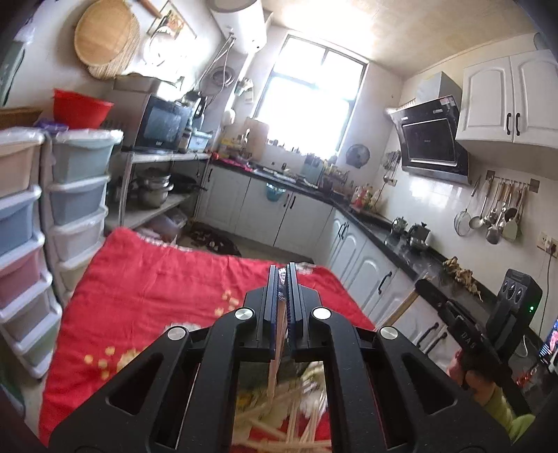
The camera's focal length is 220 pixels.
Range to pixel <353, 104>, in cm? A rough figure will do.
232 cm
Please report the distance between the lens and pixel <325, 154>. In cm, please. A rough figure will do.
247 cm
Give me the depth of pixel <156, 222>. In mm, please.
1339 mm
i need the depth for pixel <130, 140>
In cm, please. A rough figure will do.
73 cm
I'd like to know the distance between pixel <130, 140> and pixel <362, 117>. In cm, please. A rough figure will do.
247 cm
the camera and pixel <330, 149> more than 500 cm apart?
no
